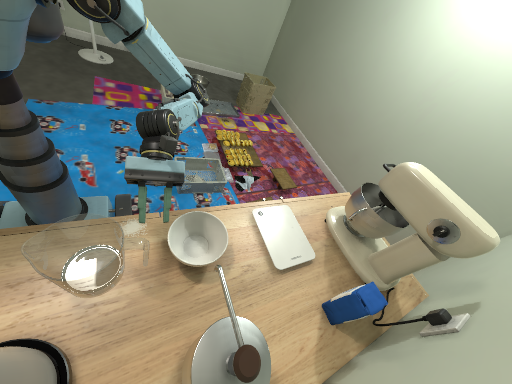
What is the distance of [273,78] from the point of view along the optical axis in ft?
11.30

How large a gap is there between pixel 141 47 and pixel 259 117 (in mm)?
2596

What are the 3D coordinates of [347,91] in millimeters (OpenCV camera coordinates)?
(1054, -1158, 2300)

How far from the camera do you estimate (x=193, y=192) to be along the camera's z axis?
1.64m

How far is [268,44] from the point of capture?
332.7 cm

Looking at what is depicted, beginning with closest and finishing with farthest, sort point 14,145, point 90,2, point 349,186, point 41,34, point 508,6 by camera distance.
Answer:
point 90,2
point 41,34
point 14,145
point 508,6
point 349,186

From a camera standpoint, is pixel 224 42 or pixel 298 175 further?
pixel 224 42

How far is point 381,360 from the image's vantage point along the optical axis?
44.7 cm

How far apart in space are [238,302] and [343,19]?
3.06m

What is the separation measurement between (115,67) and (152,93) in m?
0.57

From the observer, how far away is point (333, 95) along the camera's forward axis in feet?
8.07

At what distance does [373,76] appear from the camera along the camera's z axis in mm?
2048

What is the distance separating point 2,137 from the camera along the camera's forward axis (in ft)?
1.72

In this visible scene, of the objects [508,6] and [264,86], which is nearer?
[508,6]

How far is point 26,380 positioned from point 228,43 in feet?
12.55

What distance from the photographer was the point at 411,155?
1812 mm

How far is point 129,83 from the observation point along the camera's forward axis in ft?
7.47

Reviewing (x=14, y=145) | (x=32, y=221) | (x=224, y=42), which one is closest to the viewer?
(x=14, y=145)

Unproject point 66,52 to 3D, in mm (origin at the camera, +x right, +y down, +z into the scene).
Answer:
(-2088, -1537, 2200)

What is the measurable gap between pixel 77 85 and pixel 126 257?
2.36 m

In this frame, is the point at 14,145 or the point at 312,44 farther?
the point at 312,44

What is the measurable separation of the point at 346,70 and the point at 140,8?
2.45 metres

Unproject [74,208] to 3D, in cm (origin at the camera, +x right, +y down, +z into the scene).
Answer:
(-75.1, 6.8, 82.6)
